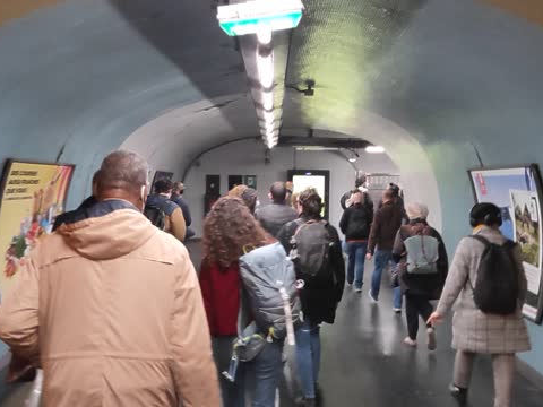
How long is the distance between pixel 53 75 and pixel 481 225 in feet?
12.0

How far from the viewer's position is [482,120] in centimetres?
550

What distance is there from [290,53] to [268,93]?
1.41 m

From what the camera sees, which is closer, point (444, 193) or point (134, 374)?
point (134, 374)

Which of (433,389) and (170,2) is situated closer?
(170,2)

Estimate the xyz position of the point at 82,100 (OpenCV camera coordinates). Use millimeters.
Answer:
(-1926, -1052, 5078)

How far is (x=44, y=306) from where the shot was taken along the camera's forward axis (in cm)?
192

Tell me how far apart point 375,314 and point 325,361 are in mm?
2314

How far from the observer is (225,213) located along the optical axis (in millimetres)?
3022

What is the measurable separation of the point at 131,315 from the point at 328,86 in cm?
556

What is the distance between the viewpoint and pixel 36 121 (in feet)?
15.5

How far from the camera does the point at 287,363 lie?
547cm

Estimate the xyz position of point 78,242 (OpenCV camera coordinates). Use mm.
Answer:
(-728, 147, 1884)

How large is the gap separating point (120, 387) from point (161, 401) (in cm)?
18

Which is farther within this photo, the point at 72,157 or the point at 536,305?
the point at 72,157

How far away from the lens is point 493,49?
3.58 meters

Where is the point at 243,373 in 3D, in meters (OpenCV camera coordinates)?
(-0.18, 1.07, 3.18)

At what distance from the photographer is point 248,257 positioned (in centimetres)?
296

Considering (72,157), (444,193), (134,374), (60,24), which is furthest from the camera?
(444,193)

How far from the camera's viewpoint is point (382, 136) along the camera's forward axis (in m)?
10.6

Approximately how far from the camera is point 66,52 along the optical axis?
3690 millimetres

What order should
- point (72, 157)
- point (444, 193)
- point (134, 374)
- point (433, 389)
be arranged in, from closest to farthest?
point (134, 374), point (433, 389), point (72, 157), point (444, 193)

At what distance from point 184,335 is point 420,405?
3.33 m
